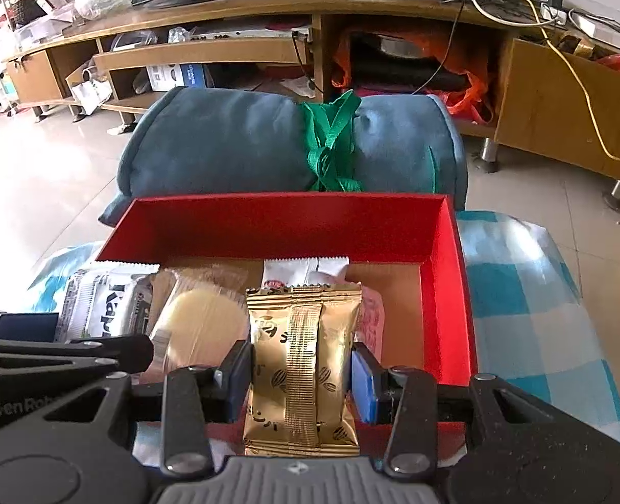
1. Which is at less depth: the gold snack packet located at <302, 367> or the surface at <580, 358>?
The gold snack packet located at <302, 367>, I think.
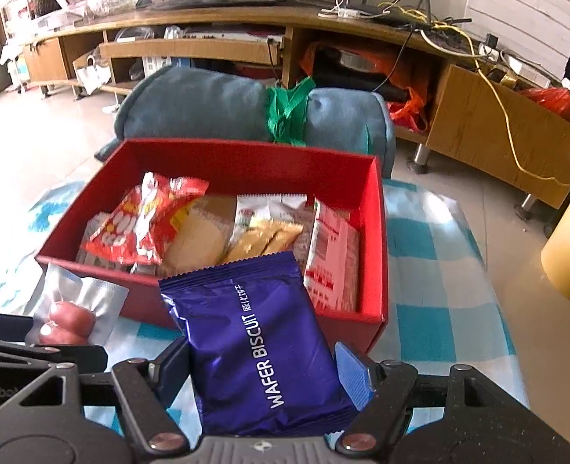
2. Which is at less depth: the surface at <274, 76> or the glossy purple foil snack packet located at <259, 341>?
The glossy purple foil snack packet located at <259, 341>, I think.
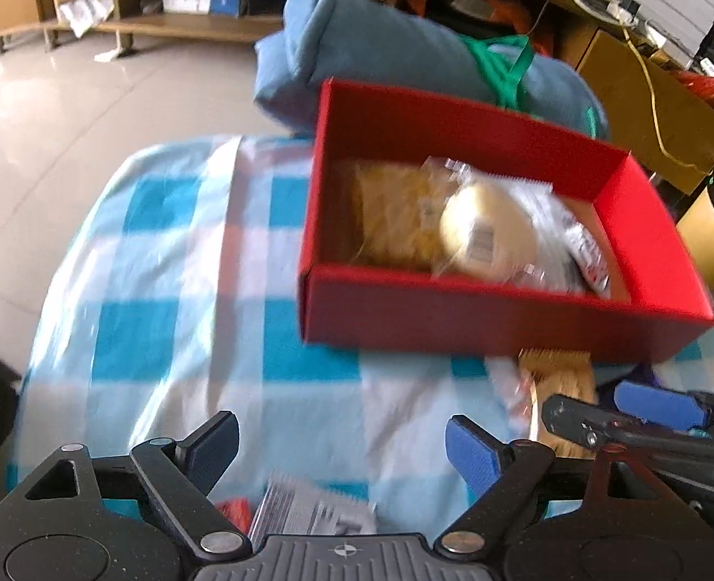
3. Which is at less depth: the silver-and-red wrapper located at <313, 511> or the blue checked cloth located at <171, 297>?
The silver-and-red wrapper, I think.
